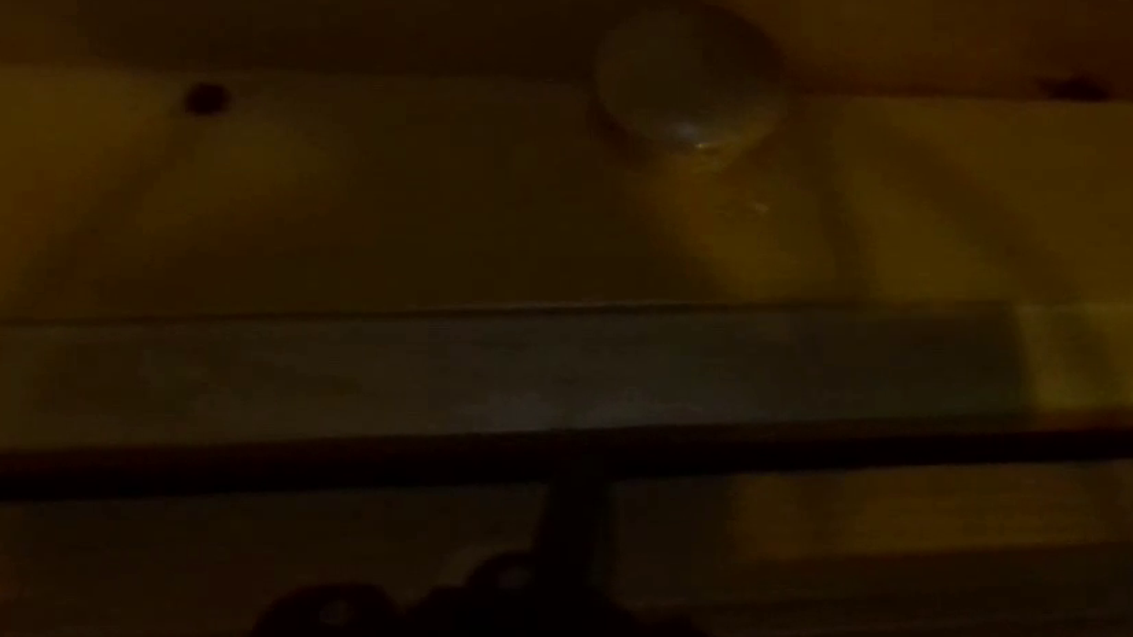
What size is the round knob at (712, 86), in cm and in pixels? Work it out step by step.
True size ≈ 4.7 cm
Edges: (595, 52), (789, 109)
Apparent size = √((789 − 595)² + (109 − 52)²) = 202 px
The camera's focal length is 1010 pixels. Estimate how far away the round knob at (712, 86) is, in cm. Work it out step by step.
Distance from the camera = focal length × true size / apparent size = 1010 × 4.7 / 202 = 23.5 cm
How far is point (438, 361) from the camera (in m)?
0.208
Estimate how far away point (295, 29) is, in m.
0.248
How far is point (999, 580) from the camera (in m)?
0.208
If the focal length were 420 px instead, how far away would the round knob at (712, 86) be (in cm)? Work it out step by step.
Distance from the camera = focal length × true size / apparent size = 420 × 4.7 / 202 = 9.8 cm
